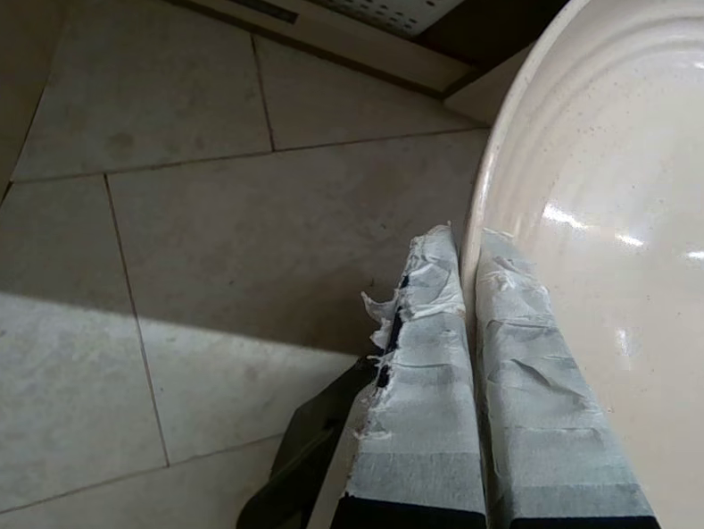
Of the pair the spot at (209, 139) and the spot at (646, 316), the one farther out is the spot at (209, 139).
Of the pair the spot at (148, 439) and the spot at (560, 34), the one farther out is the spot at (148, 439).
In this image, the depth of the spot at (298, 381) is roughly 27.3 in.
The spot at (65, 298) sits 25.2 in from the camera.
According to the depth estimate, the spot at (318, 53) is 27.6 in from the camera.
